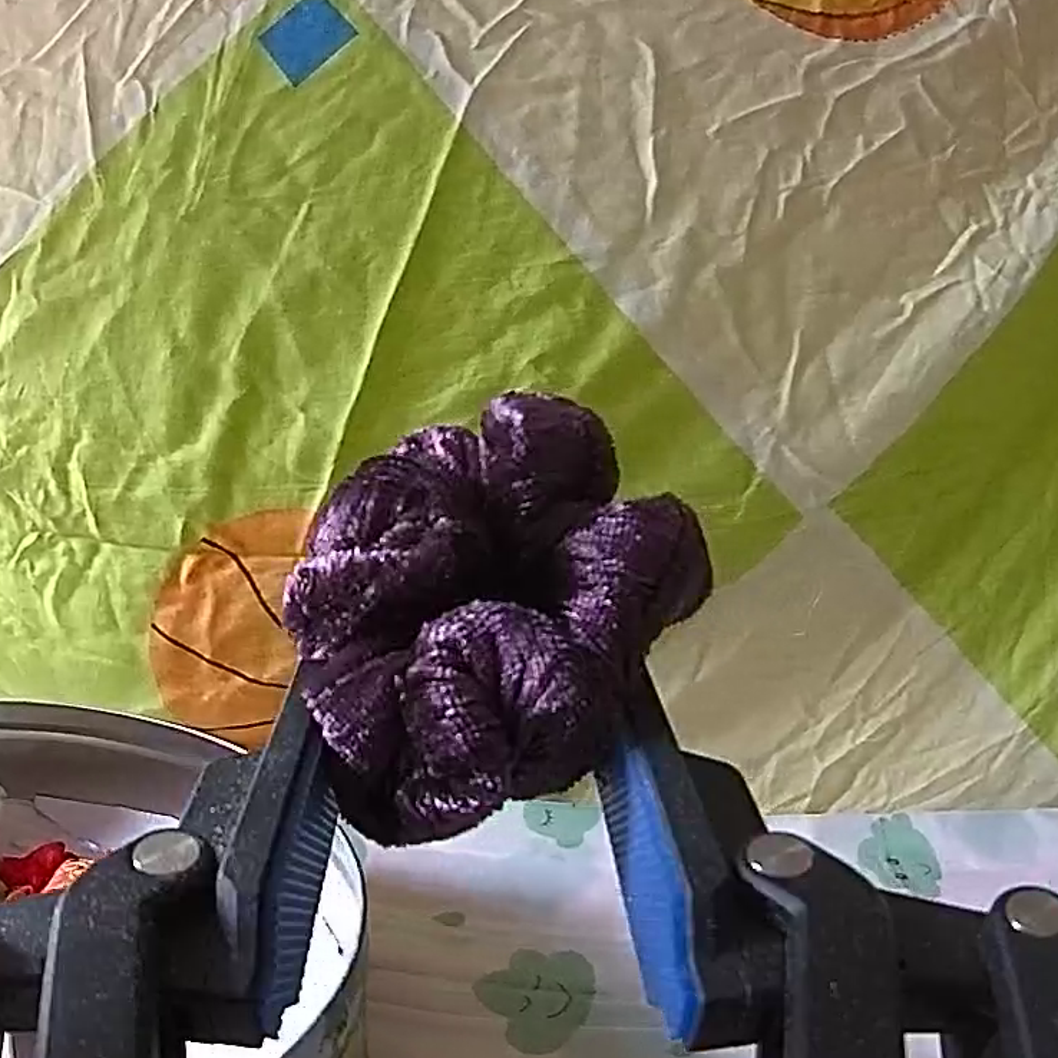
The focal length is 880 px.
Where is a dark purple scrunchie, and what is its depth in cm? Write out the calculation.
Position in the image: (473, 612)
Endpoints: (307, 687), (698, 522)
Apparent span = √((698 − 307)² + (687 − 522)²) = 424 px
Actual span ≈ 5.5 cm
Depth = focal length × actual span ÷ apparent span = 880 × 5.5 ÷ 424 = 11.4 cm
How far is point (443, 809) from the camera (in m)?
0.094
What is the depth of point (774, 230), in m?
0.380
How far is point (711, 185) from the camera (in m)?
0.379
